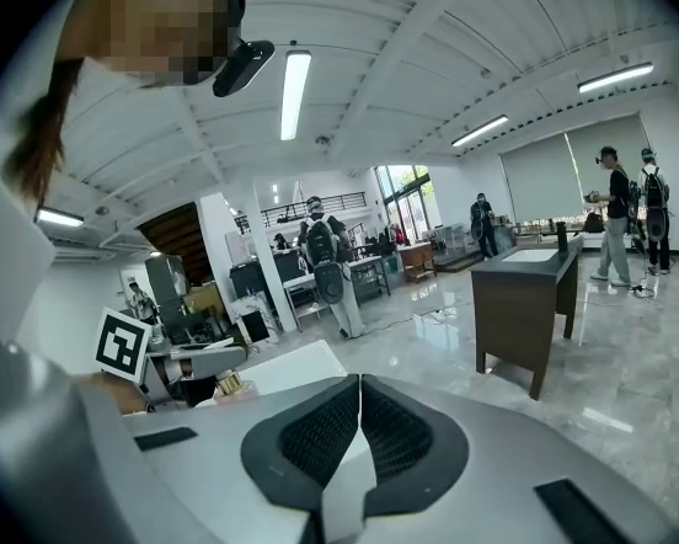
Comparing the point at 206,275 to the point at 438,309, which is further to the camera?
the point at 206,275

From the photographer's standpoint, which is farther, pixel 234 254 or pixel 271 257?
pixel 234 254

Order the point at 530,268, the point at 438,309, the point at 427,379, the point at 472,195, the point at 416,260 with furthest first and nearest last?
the point at 472,195 > the point at 416,260 > the point at 438,309 > the point at 427,379 > the point at 530,268

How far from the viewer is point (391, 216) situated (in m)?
5.402

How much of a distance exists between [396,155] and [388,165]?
334 millimetres

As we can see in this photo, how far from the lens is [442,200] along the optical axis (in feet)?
15.799

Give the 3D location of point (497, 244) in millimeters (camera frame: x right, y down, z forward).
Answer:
(3775, -735, 3531)

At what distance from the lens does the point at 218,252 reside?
3.193 m

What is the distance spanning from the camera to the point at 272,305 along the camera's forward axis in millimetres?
3279

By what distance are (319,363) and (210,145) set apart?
2.932 metres

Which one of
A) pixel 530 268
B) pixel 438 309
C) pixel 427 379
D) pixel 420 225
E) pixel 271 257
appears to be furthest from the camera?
pixel 420 225

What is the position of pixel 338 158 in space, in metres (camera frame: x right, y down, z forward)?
(-0.048, -2.175, 3.271)

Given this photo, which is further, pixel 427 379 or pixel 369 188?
pixel 369 188

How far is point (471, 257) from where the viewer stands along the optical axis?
3907mm

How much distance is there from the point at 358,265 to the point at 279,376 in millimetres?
2514

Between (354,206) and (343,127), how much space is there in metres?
3.040

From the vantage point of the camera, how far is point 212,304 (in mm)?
2784

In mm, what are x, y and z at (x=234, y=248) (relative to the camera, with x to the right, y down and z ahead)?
(-2474, -580, 4116)

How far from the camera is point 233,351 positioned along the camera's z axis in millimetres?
215

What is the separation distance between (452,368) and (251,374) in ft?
4.433

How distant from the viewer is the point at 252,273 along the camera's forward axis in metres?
3.154

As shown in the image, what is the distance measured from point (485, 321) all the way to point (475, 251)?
4.374 m

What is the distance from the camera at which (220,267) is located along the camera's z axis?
10.242 ft
